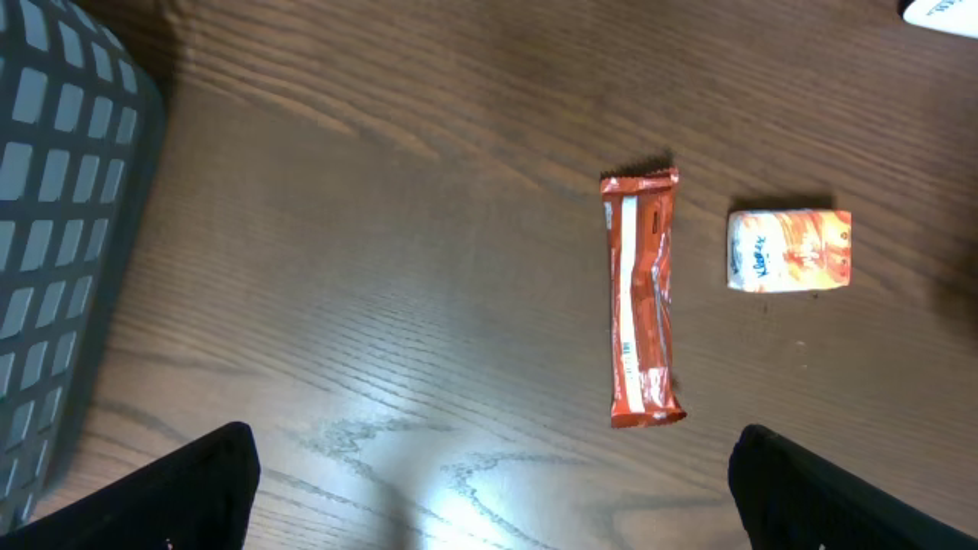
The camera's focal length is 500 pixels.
Query: In a mirror-image copy of this photo, is the red wrapper at column 639, row 197 to the right or left of the packet at column 789, row 245?
Result: right
Query: Turning the picture a quarter turn counterclockwise, is the packet at column 789, row 245 then below or above the red wrapper at column 639, row 197?
Result: above
